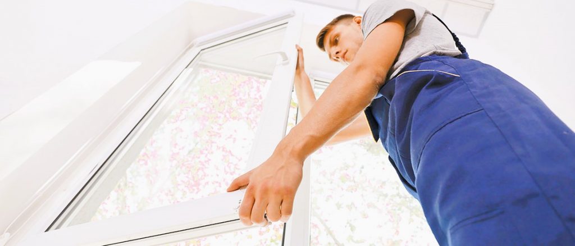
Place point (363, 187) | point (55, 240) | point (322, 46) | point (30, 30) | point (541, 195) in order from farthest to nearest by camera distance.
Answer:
point (363, 187) → point (322, 46) → point (30, 30) → point (55, 240) → point (541, 195)

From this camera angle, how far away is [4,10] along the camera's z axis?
1018mm

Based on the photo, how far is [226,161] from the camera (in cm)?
121

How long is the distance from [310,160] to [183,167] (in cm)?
62

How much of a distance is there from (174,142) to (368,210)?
988mm

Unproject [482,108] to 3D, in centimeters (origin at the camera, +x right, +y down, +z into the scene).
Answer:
(34, -3, 55)

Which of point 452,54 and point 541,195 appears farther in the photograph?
point 452,54

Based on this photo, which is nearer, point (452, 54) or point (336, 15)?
point (452, 54)

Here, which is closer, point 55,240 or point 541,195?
point 541,195

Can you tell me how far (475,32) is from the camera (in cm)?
226

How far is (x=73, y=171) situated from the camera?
1057 millimetres

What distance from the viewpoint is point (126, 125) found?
4.24 ft

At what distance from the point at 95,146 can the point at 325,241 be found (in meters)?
1.00

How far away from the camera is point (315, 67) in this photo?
217 cm

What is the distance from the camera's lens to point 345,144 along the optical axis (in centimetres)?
189

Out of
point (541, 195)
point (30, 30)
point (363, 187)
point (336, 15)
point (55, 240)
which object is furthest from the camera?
point (336, 15)

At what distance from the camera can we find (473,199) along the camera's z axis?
47 centimetres

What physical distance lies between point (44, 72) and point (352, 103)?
95 cm

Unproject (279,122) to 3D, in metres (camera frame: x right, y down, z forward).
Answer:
(-0.02, 0.00, 0.96)

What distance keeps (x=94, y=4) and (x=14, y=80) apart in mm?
631

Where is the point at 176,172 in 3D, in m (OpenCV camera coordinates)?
(-0.43, 0.19, 1.25)

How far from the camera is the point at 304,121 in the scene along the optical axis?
0.65 meters

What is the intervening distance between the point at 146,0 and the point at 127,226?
4.61ft
